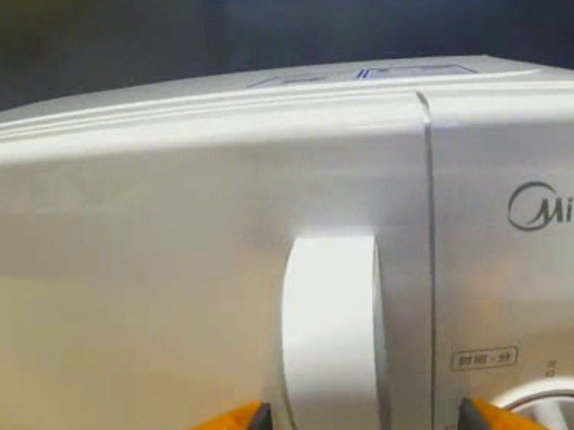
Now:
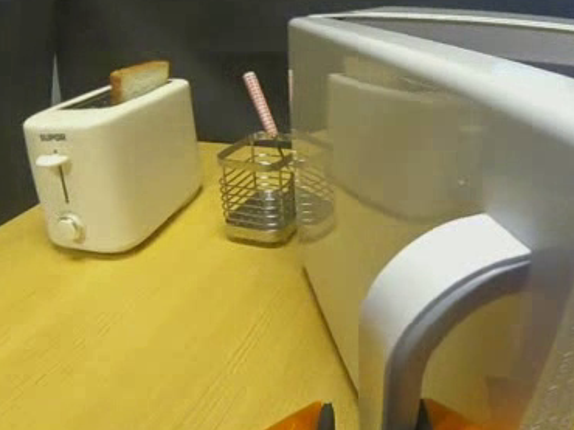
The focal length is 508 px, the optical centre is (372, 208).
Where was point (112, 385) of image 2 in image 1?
out of view
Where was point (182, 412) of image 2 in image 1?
out of view
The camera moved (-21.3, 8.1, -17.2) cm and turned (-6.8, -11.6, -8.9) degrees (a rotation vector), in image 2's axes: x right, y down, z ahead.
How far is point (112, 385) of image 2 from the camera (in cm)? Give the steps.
Same point in image 1: out of view, so can't triangulate
Depth ≈ 31.7 cm
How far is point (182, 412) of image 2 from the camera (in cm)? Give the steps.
Same point in image 1: out of view, so can't triangulate
Depth ≈ 29.7 cm
